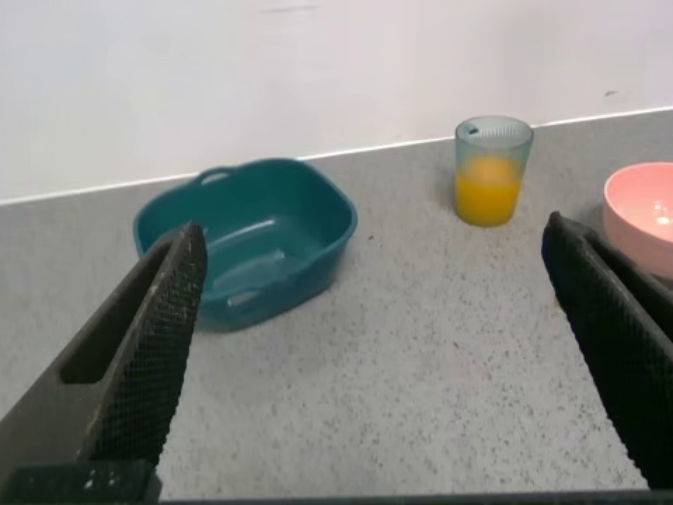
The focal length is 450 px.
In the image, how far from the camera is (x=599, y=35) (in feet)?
2.117

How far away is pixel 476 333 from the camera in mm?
425

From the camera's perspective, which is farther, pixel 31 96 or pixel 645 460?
pixel 31 96

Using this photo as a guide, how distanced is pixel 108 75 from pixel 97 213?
7.64 inches

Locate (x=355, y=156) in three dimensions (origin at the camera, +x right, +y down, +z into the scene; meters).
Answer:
(0.030, -0.150, 0.706)

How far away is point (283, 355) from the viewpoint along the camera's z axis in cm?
42.9

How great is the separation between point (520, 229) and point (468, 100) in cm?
25.7

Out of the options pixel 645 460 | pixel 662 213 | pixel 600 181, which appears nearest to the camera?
pixel 645 460

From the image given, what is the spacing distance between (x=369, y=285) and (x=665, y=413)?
16.28 inches

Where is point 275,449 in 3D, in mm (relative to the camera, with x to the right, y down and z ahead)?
(-48, 156, 358)

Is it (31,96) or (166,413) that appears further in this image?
(31,96)

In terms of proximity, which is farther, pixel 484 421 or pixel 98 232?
pixel 98 232

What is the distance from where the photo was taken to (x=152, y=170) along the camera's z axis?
710 mm

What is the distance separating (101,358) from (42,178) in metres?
0.758

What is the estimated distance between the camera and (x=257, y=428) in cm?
37.4

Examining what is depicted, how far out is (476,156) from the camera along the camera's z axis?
1.599ft

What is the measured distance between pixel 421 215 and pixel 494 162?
12.2cm

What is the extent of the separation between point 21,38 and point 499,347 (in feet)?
2.246

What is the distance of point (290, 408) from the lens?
38.5 centimetres

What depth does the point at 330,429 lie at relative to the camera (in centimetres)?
36.6

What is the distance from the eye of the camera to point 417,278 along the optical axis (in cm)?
48.9

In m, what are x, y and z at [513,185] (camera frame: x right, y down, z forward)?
(0.199, -0.075, 0.504)

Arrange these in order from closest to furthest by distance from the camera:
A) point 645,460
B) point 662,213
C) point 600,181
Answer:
point 645,460 → point 662,213 → point 600,181
